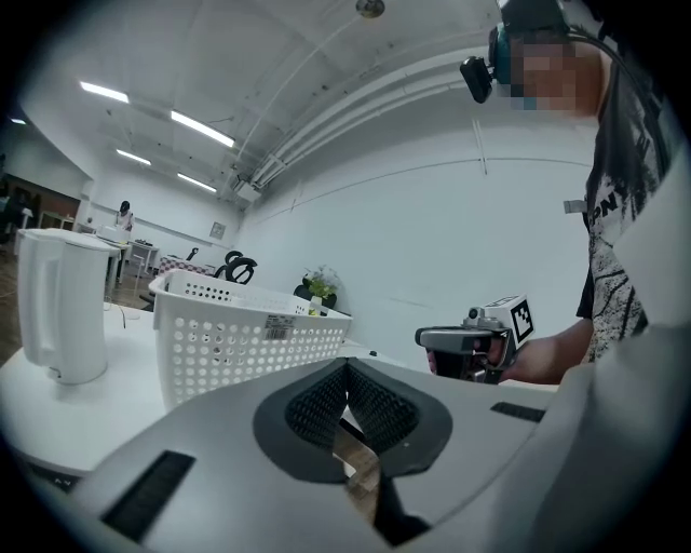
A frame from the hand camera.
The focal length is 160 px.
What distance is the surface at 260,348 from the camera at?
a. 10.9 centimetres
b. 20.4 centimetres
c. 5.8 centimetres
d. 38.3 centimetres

b

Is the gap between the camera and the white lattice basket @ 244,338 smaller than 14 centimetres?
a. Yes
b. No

b

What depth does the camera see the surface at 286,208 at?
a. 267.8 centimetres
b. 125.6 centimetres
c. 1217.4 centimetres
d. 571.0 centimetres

a

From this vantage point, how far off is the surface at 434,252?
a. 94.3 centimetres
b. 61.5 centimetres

a

